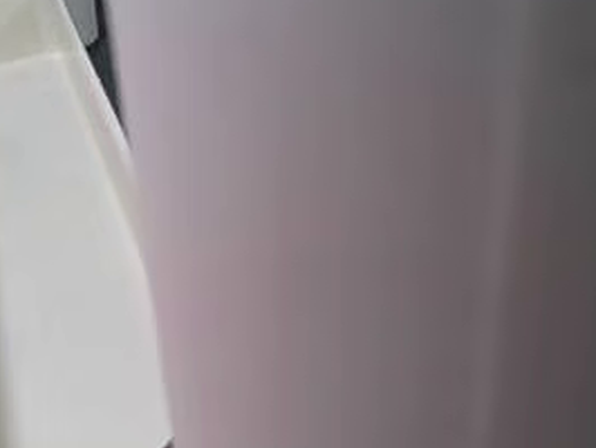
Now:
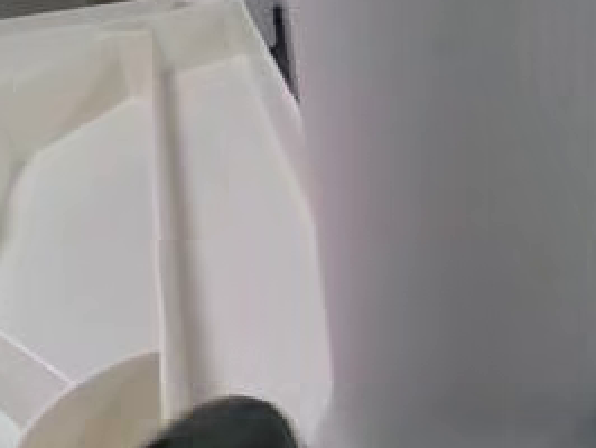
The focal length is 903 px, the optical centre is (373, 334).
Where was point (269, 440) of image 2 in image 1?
on the gripper
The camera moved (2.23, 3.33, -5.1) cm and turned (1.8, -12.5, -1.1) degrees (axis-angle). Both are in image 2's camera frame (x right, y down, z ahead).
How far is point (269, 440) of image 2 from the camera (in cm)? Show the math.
Same point in image 1: it moves with the camera, so can't triangulate
Depth by eye ≈ 8.7 cm
